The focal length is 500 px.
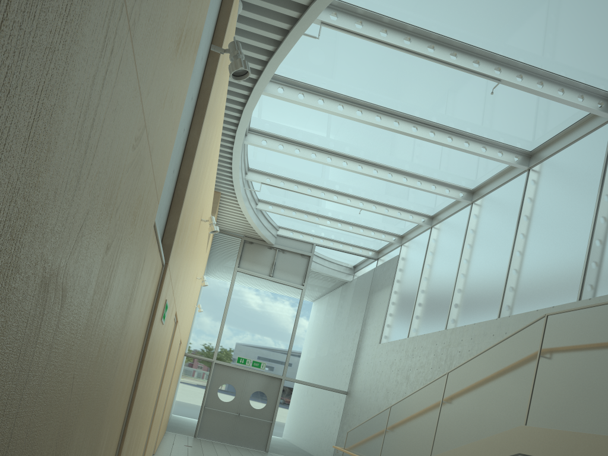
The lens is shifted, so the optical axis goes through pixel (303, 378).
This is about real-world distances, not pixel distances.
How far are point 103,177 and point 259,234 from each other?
12665mm

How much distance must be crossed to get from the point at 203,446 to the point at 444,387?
7.47 m

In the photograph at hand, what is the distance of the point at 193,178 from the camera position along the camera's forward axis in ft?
11.1

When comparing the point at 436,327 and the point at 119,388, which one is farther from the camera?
the point at 436,327

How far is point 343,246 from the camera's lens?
1460 cm

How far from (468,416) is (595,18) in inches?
172

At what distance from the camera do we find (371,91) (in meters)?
7.17

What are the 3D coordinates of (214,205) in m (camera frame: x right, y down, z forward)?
(-1.93, -3.75, 10.87)

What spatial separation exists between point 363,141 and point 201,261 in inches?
137

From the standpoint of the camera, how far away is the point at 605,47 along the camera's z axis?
5654mm

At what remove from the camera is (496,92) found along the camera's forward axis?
6745mm

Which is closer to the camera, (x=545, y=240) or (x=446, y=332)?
(x=545, y=240)

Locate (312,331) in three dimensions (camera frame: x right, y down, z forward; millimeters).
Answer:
(245, -1368, 14378)

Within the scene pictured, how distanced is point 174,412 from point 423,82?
32.0 ft

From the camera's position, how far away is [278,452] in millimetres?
14121

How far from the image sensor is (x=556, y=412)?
407 centimetres

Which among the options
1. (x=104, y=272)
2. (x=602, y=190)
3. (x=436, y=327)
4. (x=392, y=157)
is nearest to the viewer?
(x=104, y=272)

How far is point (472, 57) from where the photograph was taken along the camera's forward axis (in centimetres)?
607

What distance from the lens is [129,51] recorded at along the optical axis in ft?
3.61

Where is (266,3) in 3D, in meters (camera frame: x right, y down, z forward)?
(-0.38, -3.84, 5.15)

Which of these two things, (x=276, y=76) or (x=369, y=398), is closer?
(x=276, y=76)

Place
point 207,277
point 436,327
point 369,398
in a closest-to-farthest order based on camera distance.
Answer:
point 436,327 < point 369,398 < point 207,277

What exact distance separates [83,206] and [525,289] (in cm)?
755
